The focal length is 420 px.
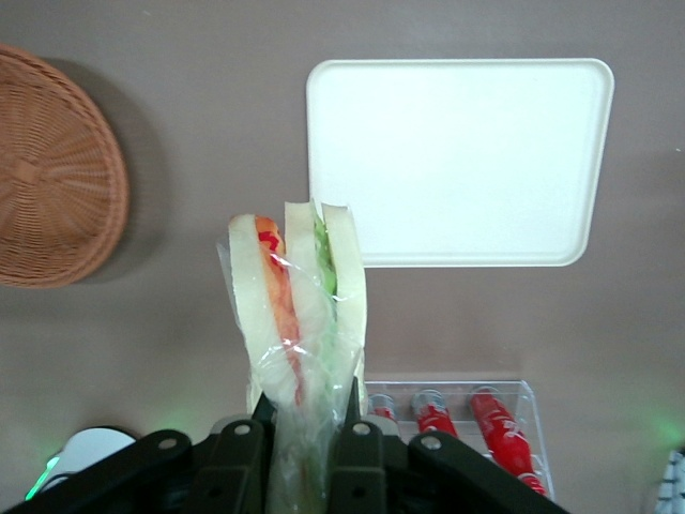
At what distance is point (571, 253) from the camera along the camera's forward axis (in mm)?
580

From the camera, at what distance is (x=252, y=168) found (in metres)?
0.549

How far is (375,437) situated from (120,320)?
0.611 metres

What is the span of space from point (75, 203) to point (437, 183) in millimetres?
483

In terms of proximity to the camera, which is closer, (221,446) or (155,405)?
(221,446)

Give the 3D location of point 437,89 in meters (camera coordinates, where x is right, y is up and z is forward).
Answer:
(0.115, 0.216, 0.516)

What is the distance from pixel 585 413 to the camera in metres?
0.661

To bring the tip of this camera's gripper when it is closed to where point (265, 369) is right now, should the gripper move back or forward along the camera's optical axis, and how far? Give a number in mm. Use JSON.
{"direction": "back", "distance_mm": 27}

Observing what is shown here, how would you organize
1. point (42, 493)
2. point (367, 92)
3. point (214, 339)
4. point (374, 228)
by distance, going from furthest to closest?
point (214, 339)
point (374, 228)
point (367, 92)
point (42, 493)

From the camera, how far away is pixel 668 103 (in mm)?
521

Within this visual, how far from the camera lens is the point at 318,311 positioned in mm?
145

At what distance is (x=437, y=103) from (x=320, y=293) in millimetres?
448

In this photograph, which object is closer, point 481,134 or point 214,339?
point 481,134

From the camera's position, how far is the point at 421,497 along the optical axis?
10.5 cm

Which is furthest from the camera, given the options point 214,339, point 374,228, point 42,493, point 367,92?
point 214,339

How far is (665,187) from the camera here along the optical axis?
553mm

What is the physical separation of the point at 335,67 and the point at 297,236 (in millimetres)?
421

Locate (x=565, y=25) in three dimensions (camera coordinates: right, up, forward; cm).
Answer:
(26.4, 28.5, 49.5)

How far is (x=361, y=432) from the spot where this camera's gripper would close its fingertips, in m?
0.052

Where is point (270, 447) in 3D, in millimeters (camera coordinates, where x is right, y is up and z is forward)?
(-23, -56, 125)

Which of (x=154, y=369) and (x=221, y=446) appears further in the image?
(x=154, y=369)

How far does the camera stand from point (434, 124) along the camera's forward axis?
529 millimetres

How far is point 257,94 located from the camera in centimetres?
52.1

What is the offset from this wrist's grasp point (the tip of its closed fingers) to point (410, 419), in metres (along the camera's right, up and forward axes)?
(0.116, -0.197, 0.495)

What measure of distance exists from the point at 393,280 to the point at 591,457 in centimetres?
46.4

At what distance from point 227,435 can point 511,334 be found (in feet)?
1.907

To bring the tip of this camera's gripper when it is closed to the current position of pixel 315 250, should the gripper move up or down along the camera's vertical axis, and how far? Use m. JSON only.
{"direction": "up", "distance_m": 0.057}
